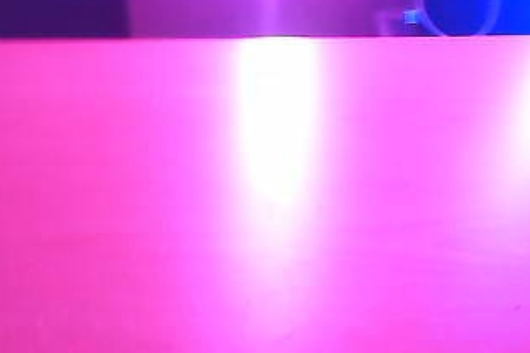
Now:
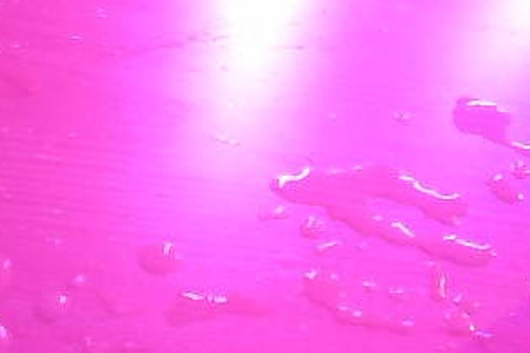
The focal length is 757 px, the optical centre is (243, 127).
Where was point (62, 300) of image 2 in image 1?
out of view
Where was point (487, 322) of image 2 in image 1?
out of view
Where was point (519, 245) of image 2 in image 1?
out of view
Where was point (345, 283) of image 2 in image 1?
out of view
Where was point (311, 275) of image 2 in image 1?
out of view
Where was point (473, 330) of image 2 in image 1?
out of view
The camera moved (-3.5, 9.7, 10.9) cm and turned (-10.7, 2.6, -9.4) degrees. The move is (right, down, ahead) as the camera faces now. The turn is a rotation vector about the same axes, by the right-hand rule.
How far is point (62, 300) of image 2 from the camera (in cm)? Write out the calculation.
Same point in image 1: out of view, so can't triangulate
Depth by eye ≈ 24.1 cm
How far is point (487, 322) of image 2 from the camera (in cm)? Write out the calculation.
Same point in image 1: out of view, so can't triangulate
Depth by eye ≈ 26.2 cm
